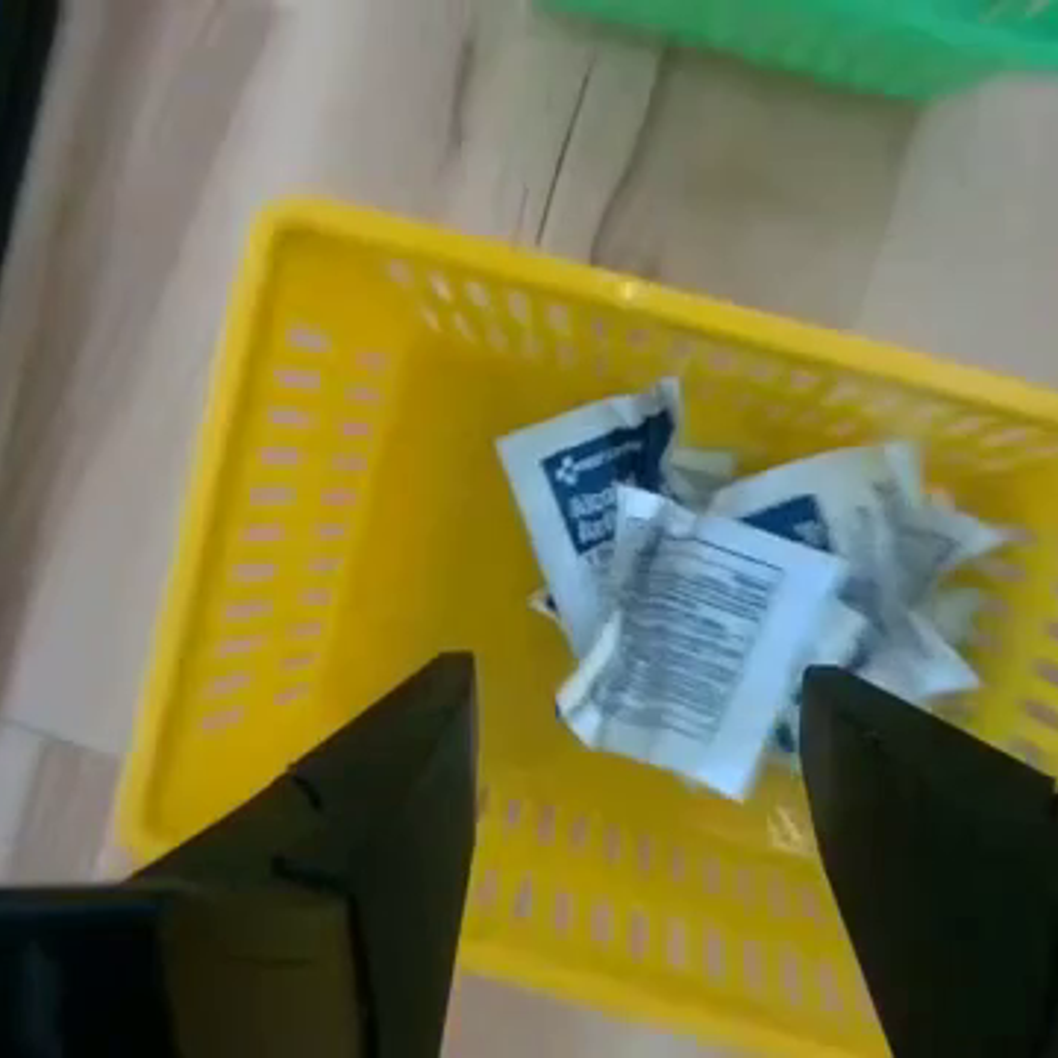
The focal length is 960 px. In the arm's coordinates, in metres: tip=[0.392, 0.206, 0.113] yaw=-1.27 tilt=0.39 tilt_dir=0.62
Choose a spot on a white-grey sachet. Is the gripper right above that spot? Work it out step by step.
White-grey sachet: pixel (700, 636)
Going straight down, the gripper lands at: (665, 648)
Gap right in the picture ≈ 0.006 m
Gap up in the picture ≈ 0.002 m
Picture right, in the arm's axes = (cos(yaw), sin(yaw)) = (cos(-1.27), sin(-1.27)) = (0.296, -0.955)
Picture up, in the arm's axes = (-sin(yaw), cos(yaw)) = (0.955, 0.296)
Move = gap right × picture right + gap up × picture up = 0.006 × (0.296, -0.955) + 0.002 × (0.955, 0.296) = (0.004, -0.005) m
Target = tip + move = (0.392, 0.206) + (0.004, -0.005) = (0.396, 0.201) m
Length of the move = √(0.004² + (-0.005)²) = 0.006 m
Lined up (within 0.02 m)? 0.006 < 0.02, so yes
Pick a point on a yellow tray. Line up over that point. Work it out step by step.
Yellow tray: pixel (277, 589)
Going straight down, the gripper lands at: (665, 648)
Gap right in the picture ≈ -0.073 m
Gap up in the picture ≈ 0.011 m
Picture right, in the arm's axes = (cos(yaw), sin(yaw)) = (cos(-1.27), sin(-1.27)) = (0.296, -0.955)
Picture up, in the arm's axes = (-sin(yaw), cos(yaw)) = (0.955, 0.296)
Move = gap right × picture right + gap up × picture up = -0.073 × (0.296, -0.955) + 0.011 × (0.955, 0.296) = (-0.011, 0.073) m
Target = tip + move = (0.392, 0.206) + (-0.011, 0.073) = (0.381, 0.279) m
Length of the move = √((-0.011)² + 0.073²) = 0.074 m
Lined up before moving (within 0.02 m)? 0.074 ≥ 0.02, so no
